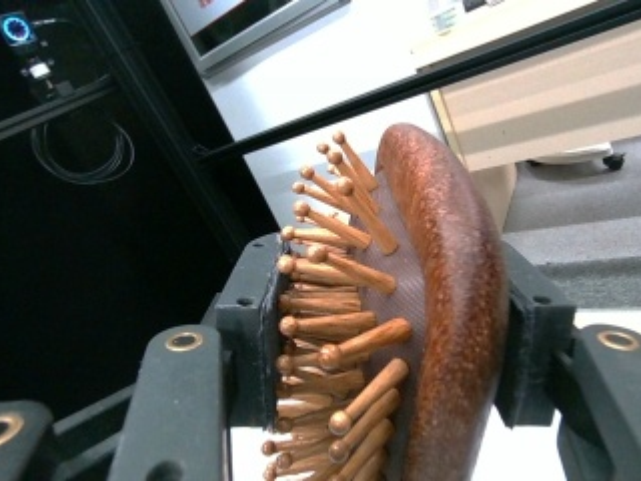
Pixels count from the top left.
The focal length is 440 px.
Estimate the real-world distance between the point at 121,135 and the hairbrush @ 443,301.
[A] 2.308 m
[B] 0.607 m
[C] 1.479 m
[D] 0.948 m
C
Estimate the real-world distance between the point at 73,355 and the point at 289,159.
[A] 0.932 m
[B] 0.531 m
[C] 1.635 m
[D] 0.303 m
A
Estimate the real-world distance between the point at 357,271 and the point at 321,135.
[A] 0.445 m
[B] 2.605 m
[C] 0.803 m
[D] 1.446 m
D
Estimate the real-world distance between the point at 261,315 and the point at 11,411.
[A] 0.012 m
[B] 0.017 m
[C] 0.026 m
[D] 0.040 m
D
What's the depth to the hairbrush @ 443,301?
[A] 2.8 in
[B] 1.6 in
A
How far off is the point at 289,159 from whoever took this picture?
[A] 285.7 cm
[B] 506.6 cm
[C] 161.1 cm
C
